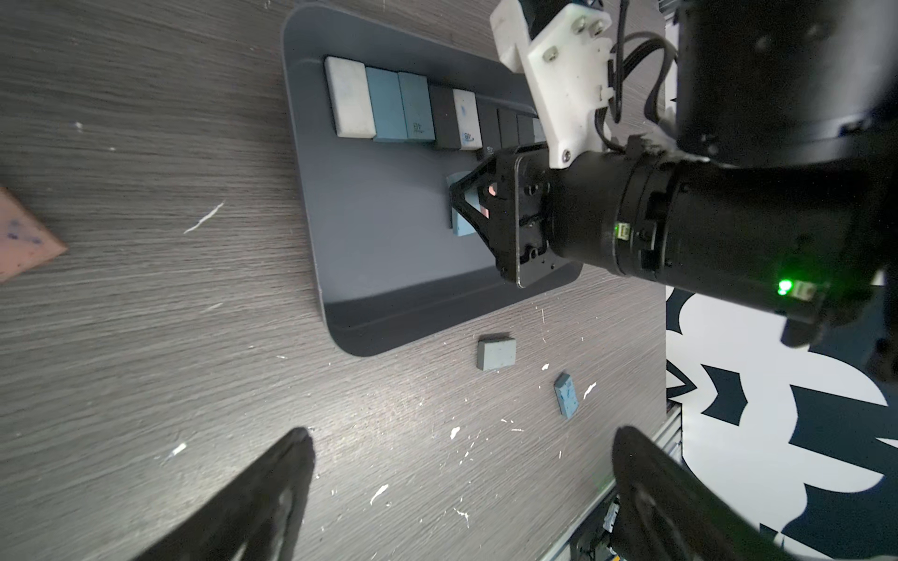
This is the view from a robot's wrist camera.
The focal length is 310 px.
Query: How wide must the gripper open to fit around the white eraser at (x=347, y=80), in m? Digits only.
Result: 0.025
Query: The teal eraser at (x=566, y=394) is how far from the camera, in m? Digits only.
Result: 0.381
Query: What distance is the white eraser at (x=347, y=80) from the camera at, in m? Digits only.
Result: 0.203
